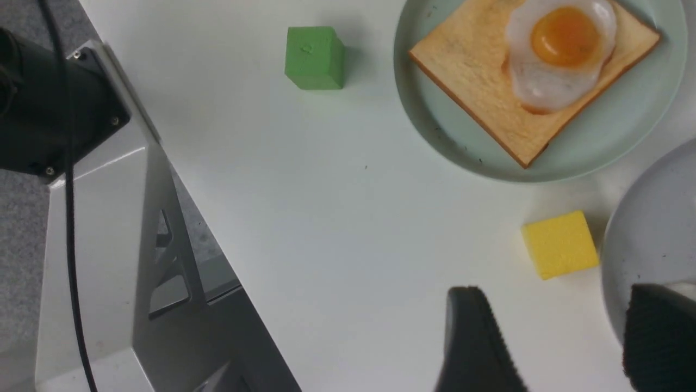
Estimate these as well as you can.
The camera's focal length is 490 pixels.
Input: Would the robot find the green block at (315,50) narrow enough for its fingers, which open to 9 centimeters?
Output: Yes.
Input: Reply with right or left: which side of the yellow block at (557,237) is the green block at (315,50) on in the image?
Output: left
Input: To reach the green block at (315,50), which vertical direction in the picture must the yellow block at (557,237) travel?
Output: up
